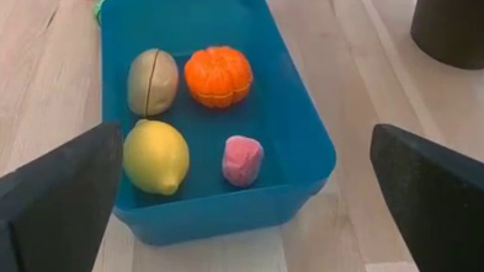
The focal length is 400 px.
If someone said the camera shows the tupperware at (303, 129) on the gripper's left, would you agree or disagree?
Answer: Disagree.
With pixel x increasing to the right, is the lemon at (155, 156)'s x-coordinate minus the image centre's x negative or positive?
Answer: Negative.
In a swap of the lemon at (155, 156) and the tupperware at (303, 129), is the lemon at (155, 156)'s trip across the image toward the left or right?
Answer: Right.
